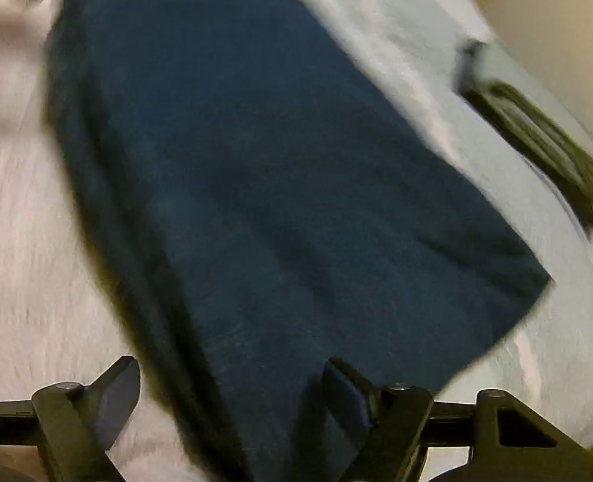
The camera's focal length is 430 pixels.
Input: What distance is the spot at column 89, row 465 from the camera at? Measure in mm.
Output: 57
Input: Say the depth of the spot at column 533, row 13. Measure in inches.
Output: 60.4
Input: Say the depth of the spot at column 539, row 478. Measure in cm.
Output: 5.6
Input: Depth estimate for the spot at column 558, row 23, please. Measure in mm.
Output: 1446
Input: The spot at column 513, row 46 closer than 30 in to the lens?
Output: No
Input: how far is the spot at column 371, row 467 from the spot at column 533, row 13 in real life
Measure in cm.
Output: 209.0
